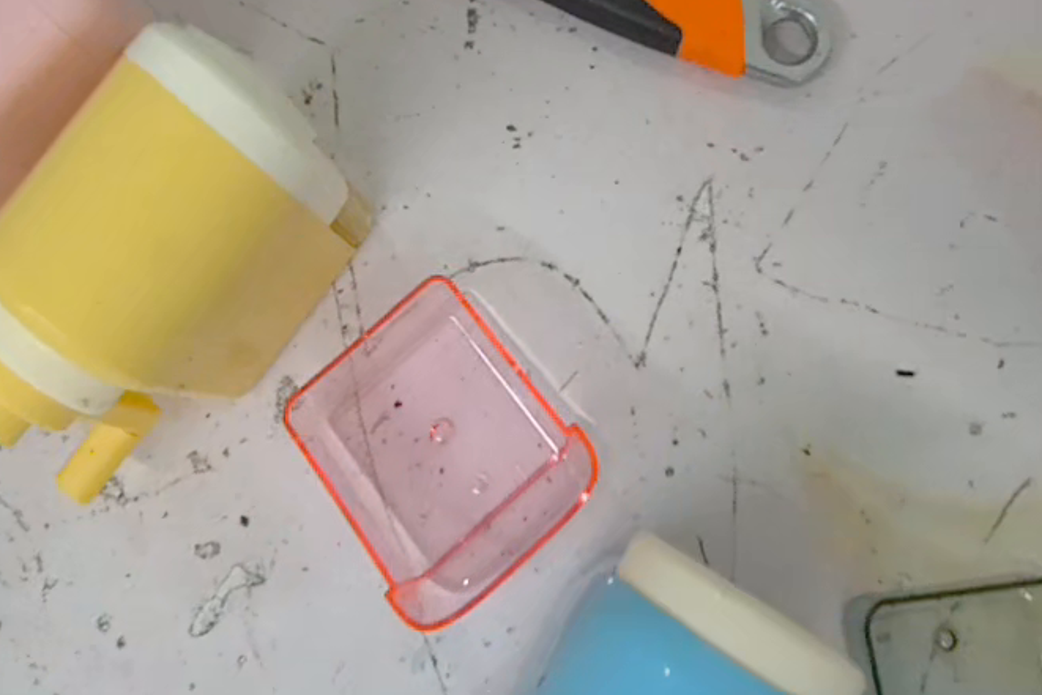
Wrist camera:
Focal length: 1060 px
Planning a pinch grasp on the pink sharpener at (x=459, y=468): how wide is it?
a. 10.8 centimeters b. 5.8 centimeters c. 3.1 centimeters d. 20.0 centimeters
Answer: b
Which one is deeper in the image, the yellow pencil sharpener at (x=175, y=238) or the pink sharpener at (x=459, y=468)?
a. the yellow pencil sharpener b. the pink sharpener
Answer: b
